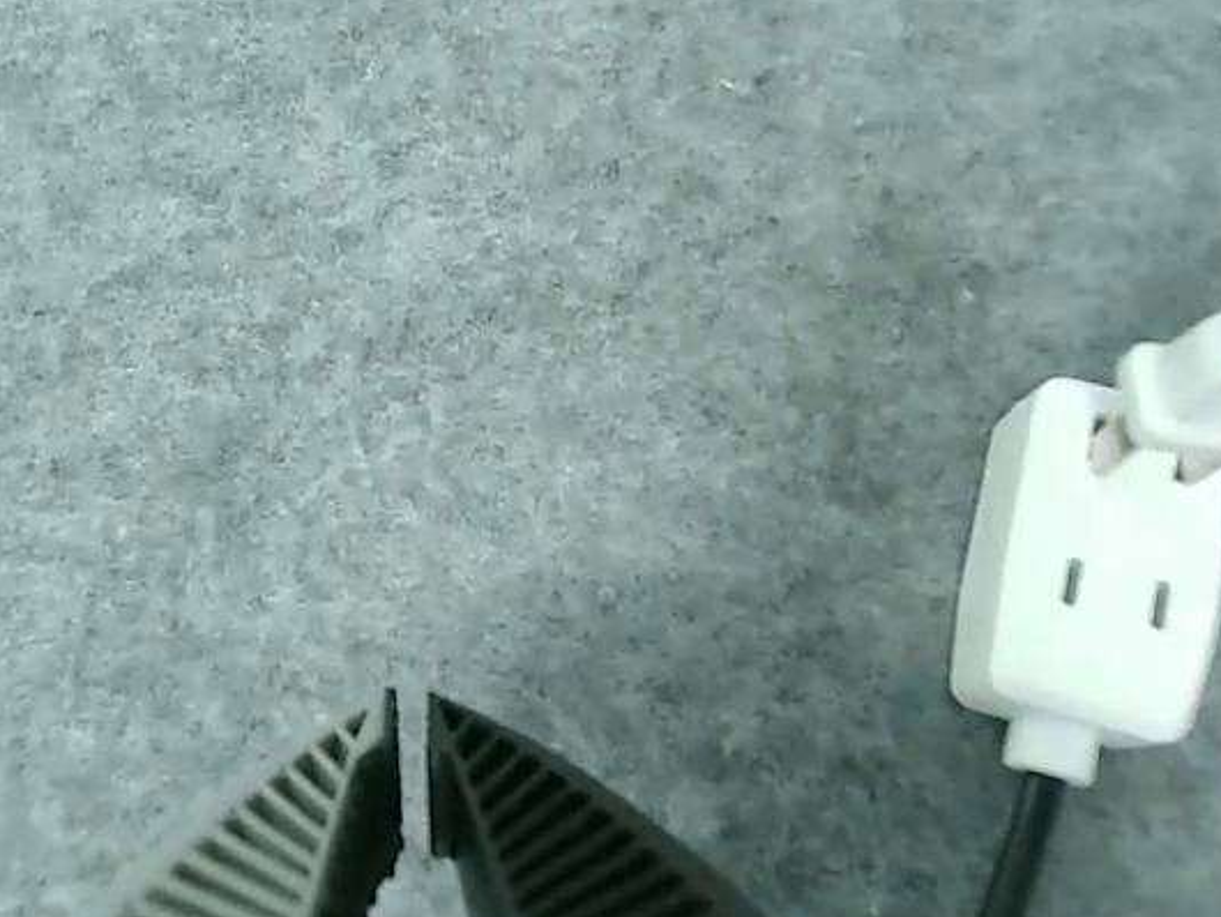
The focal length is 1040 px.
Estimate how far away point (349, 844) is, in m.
0.101
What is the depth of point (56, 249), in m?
0.194
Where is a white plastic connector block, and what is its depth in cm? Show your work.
Position in the image: (1095, 572)
Endpoints: (1055, 774), (1119, 463)
Size in pixels = √((1119 − 1055)² + (774 − 463)²) = 318 px
True size ≈ 4.4 cm
Distance = focal length × true size / size in pixels = 1040 × 4.4 / 318 = 14.4 cm
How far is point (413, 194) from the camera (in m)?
0.191
